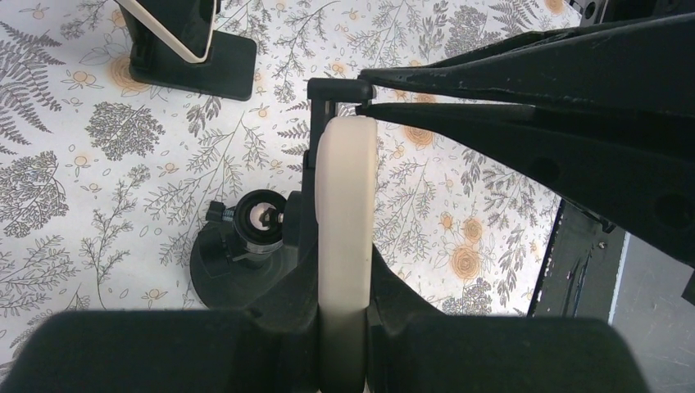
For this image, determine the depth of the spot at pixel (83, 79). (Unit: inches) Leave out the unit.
12.7
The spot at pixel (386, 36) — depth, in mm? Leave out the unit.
446
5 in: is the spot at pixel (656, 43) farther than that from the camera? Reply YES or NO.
NO
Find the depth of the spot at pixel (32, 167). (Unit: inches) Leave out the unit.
11.8
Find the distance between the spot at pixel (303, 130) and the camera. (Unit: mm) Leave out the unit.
386
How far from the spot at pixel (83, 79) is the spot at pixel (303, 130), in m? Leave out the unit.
0.210
